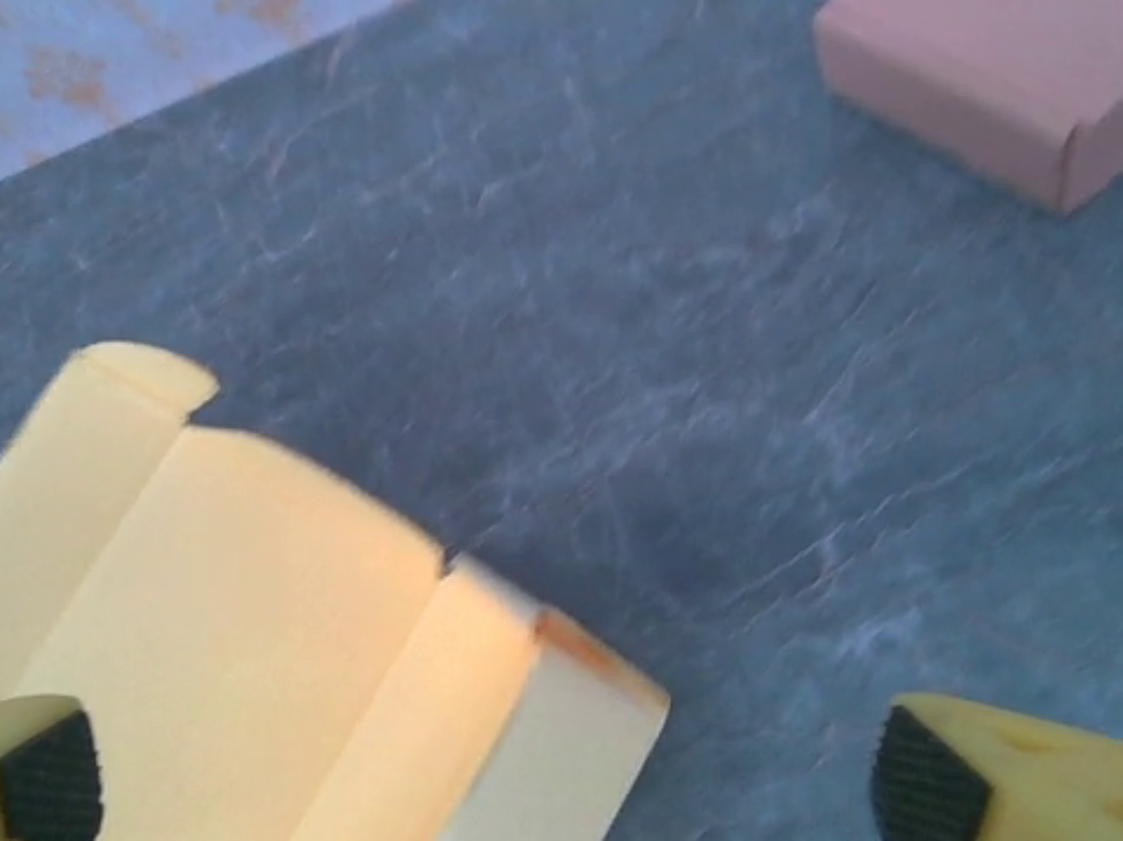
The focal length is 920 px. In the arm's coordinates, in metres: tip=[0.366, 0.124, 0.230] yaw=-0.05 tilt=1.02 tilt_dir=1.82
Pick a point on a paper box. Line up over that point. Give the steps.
Paper box: pixel (291, 722)
Going straight down, the gripper lands at: (804, 832)
Gap right in the picture ~ -0.142 m
Gap up in the picture ~ 0.033 m
Picture right, in the arm's axes = (cos(yaw), sin(yaw)) = (cos(-0.05), sin(-0.05)) = (0.999, -0.050)
Picture up, in the arm's axes = (-sin(yaw), cos(yaw)) = (0.050, 0.999)
Move = gap right * picture right + gap up * picture up = -0.142 * (0.999, -0.050) + 0.033 * (0.050, 0.999) = (-0.140, 0.040) m
Goal = tip + move = (0.366, 0.124) + (-0.140, 0.040) = (0.226, 0.164) m
Length of the move = sqrt((-0.140)**2 + 0.040**2) = 0.146 m
Lined up before the move (within 0.02 m)? 0.146 >= 0.02, so no
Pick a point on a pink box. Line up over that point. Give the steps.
Pink box: pixel (1037, 26)
Going straight down, the gripper lands at: (804, 832)
Gap right in the picture ~ 0.117 m
Gap up in the picture ~ 0.226 m
Picture right, in the arm's axes = (cos(yaw), sin(yaw)) = (cos(-0.05), sin(-0.05)) = (0.999, -0.050)
Picture up, in the arm's axes = (-sin(yaw), cos(yaw)) = (0.050, 0.999)
Move = gap right * picture right + gap up * picture up = 0.117 * (0.999, -0.050) + 0.226 * (0.050, 0.999) = (0.128, 0.220) m
Goal = tip + move = (0.366, 0.124) + (0.128, 0.220) = (0.494, 0.344) m
Length of the move = sqrt(0.128**2 + 0.220**2) = 0.255 m
Lined up before the move (within 0.02 m)? 0.255 >= 0.02, so no
